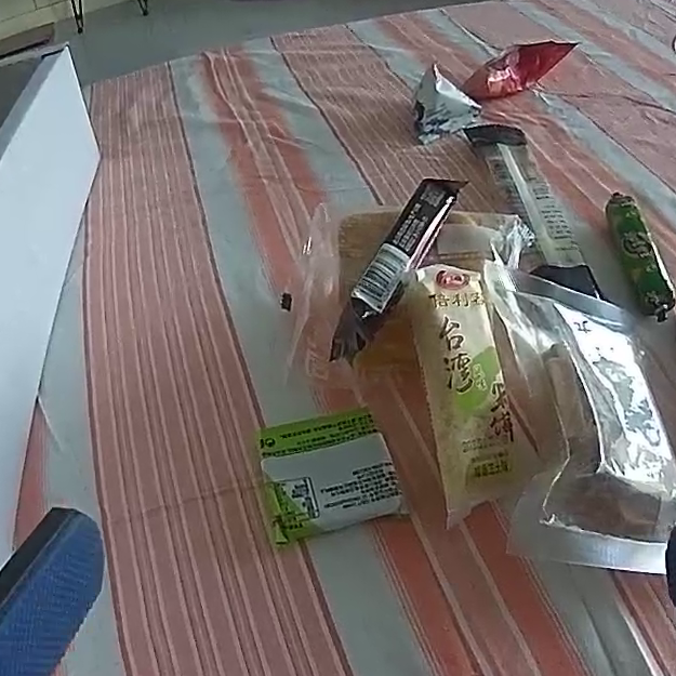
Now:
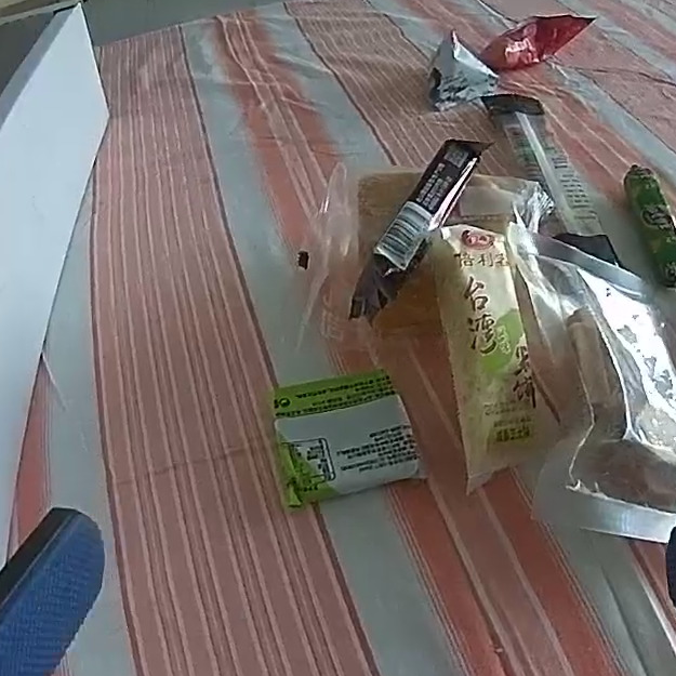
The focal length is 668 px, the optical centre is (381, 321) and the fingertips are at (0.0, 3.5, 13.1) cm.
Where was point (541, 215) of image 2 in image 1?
[521, 248]
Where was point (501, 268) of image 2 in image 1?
[476, 307]
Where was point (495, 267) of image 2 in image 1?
[471, 306]
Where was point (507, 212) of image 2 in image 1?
[484, 249]
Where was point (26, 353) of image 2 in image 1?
[22, 397]
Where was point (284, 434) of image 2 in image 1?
[269, 473]
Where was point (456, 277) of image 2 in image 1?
[432, 318]
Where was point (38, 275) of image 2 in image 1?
[33, 319]
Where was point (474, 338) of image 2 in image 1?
[450, 377]
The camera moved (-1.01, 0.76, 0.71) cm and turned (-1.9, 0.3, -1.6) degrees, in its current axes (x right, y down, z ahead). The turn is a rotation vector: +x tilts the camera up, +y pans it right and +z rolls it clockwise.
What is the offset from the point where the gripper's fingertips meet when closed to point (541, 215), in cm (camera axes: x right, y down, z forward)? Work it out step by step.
Same point in image 1: (521, 248)
Lens distortion: too large to triangulate
Depth ≈ 34.8 cm
Right of the camera ≈ 8.6 cm
Down from the camera ≈ -5.7 cm
Offset = (right, down, depth) - fingertips = (8.6, -5.7, 34.8) - (0.0, 3.5, 13.1) = (8.6, -9.2, 21.7) cm
Between the fingers? no
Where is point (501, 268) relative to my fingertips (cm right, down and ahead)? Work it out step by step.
Same point in image 1: (476, 307)
Lens distortion: small
Corrected for the turn = (476, 307) rotated by (1.9, -0.3, 1.6) degrees = (473, 287)
Disparity in x = 473 - 501 = -28 px
Pixels from centre = 473 - 381 = 92 px
Depth = (focal length × move right - pixels from centre × move ahead) / disparity = (668 × (-1.01) - 92 × 0.71) / (-28) = (-674.68 - 65.32) / (-28) = -740 / (-28) = 26.4 cm
Right of the camera = (x - centre x) × depth / focal length = (501 - 381) × 26.4 / 668 = 4.7 cm
Down from the camera = (y - centre y) × depth / focal length = (268 - 321) × 26.4 / 668 = -2.1 cm
Offset = (right, down, depth) - fingertips = (4.7, -2.1, 26.4) - (0.0, 3.5, 13.1) = (4.7, -5.6, 13.3) cm
Between the fingers? no
